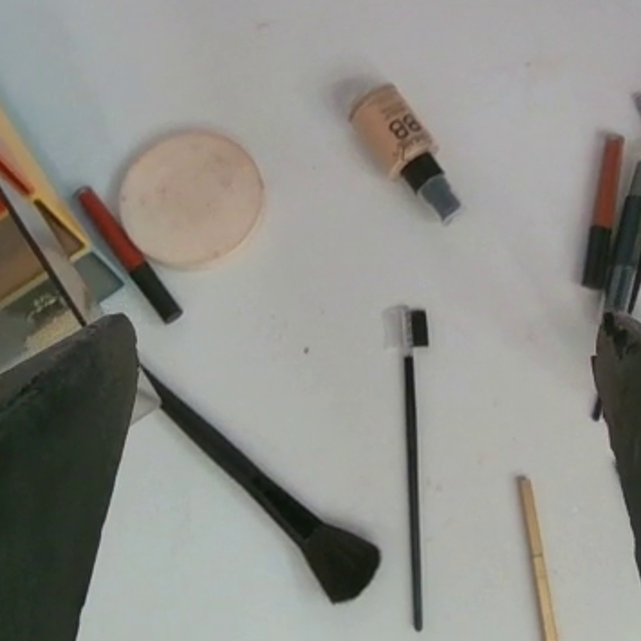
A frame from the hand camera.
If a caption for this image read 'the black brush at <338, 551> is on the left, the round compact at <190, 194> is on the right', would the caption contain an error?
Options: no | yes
yes
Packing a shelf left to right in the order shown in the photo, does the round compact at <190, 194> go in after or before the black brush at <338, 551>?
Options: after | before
before
